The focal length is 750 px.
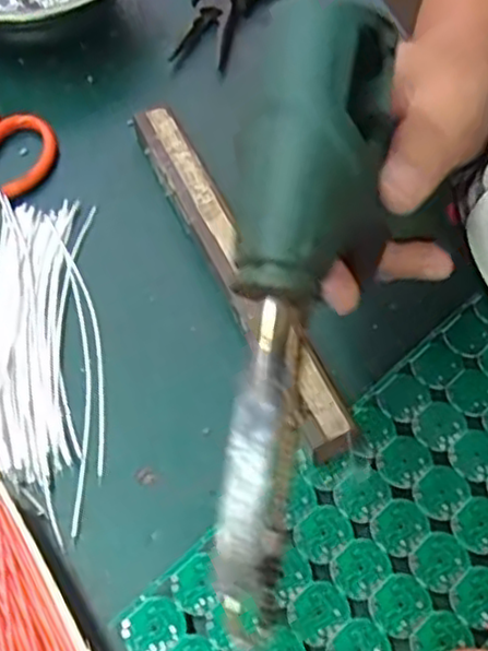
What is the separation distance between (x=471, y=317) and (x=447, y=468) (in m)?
0.075

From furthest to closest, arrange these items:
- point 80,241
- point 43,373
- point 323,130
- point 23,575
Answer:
point 80,241, point 43,373, point 23,575, point 323,130

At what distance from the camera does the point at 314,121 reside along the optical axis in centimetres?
21.1

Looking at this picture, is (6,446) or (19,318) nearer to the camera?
(6,446)

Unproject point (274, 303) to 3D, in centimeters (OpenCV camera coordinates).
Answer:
(0.9, -0.6, 21.2)

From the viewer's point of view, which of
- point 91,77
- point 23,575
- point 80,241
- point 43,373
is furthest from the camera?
point 91,77

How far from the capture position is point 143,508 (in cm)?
28.9

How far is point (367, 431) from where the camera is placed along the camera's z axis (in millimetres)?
295

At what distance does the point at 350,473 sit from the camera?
28.4 centimetres

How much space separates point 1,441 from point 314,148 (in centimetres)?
17.6

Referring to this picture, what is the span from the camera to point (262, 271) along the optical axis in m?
0.210

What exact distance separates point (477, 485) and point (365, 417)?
5.1cm

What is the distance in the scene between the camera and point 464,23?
297 millimetres

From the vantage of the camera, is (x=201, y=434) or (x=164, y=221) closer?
(x=201, y=434)

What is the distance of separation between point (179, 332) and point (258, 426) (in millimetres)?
137

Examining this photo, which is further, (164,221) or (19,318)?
(164,221)

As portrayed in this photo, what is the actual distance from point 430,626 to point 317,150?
0.540 ft

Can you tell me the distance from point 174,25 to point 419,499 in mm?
316

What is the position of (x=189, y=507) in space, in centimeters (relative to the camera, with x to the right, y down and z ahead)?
(-2.1, 7.1, 28.8)

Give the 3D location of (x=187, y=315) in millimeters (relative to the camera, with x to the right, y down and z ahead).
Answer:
(-26, -4, 345)

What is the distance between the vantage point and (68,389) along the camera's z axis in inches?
12.54

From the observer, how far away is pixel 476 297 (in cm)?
33.0

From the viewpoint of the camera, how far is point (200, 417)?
311mm
